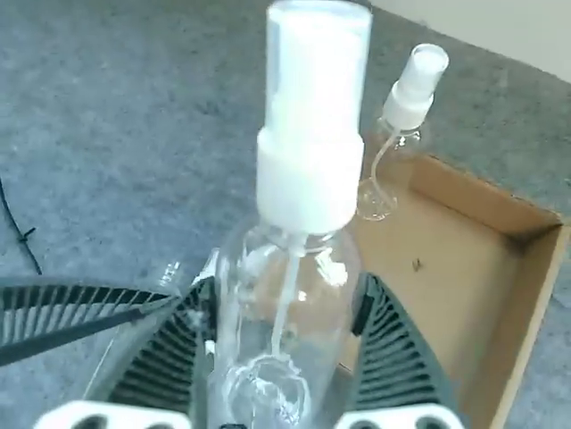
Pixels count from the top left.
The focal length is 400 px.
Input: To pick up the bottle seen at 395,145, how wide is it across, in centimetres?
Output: Approximately 2.9 cm.
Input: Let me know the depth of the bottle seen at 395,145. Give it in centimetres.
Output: That's 23.6 cm.
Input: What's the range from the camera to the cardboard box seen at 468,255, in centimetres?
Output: That's 29.2 cm.
